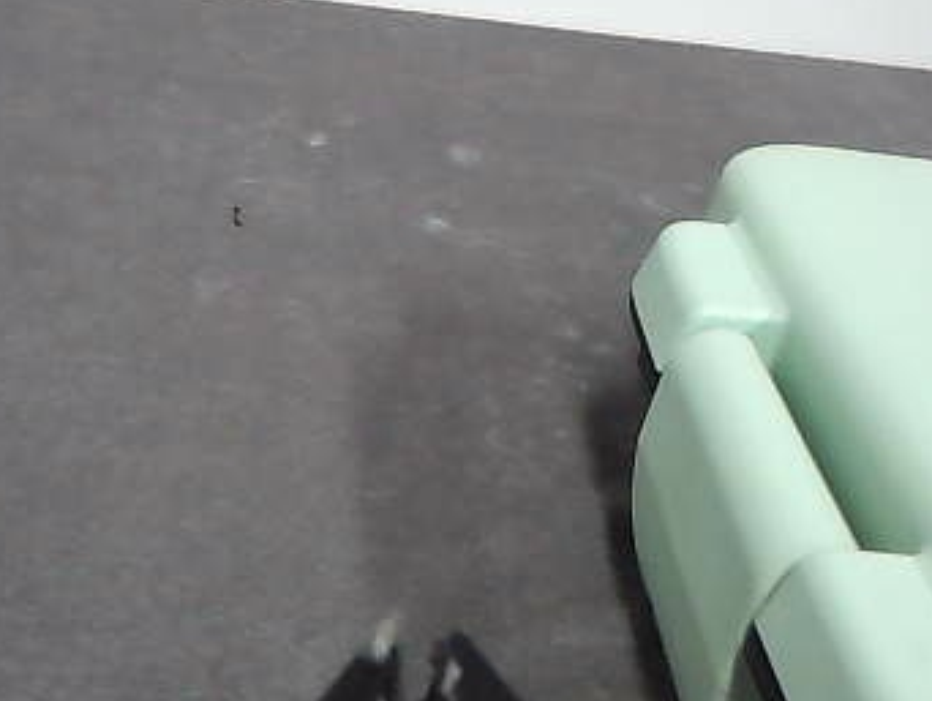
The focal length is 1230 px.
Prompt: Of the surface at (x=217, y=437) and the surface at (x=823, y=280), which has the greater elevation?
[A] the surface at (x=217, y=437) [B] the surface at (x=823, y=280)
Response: [B]

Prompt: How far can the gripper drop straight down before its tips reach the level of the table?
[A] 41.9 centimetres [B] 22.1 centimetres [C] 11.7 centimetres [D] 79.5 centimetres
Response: [C]

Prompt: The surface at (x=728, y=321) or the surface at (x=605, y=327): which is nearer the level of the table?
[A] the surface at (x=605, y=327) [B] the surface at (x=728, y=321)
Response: [A]

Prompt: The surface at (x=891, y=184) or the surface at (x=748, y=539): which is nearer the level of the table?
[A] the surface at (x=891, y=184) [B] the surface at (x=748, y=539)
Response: [B]

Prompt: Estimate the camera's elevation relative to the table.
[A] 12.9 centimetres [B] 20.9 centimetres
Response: [B]

